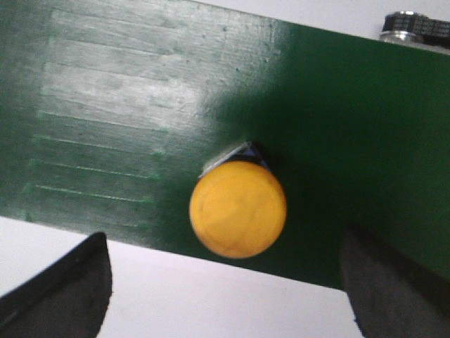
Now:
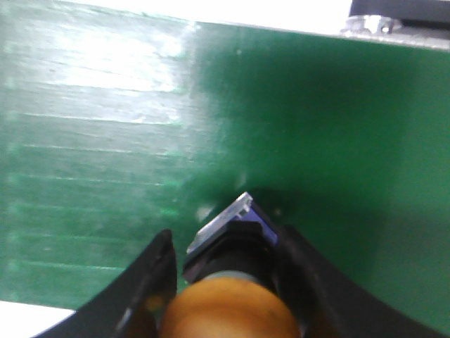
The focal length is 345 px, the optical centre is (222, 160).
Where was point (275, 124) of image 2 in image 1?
[319, 102]
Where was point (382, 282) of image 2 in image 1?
[396, 240]
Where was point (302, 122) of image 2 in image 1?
[340, 102]
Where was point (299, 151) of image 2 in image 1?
[336, 125]
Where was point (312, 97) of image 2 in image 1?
[350, 83]
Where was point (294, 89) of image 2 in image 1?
[336, 75]
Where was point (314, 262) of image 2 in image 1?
on the gripper
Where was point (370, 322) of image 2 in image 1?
on the gripper
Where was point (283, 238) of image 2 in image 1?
on the gripper
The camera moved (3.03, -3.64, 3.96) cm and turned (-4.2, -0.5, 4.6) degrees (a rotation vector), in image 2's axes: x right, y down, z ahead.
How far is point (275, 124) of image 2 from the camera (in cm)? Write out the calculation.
Match in image 1: (319, 102)
Lens distortion: small
Corrected for the turn = (319, 102) rotated by (4.2, 0.5, -4.6) degrees = (318, 68)
Disparity in y = 68 − 124 = -56 px
Pixels from centre = 68 − 160 = -92 px
Depth = (focal length × move down − pixels from centre × move ahead) / disparity = (345 × (-3.64) − (-92) × 3.96) / (-56) = (-1255.8 − (-364.32)) / (-56) = -891.48 / (-56) = 15.9 cm
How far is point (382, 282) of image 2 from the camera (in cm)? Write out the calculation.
Match in image 1: (396, 240)
Lens distortion: small
Corrected for the turn = (396, 240) rotated by (4.2, 0.5, -4.6) degrees = (402, 200)
Disparity in y = 200 − 282 = -82 px
Pixels from centre = 200 − 160 = 40 px
Depth = (focal length × move down − pixels from centre × move ahead) / disparity = (345 × (-3.64) − 40 × 3.96) / (-82) = (-1255.8 − 158.4) / (-82) = -1414.2 / (-82) = 17.2 cm
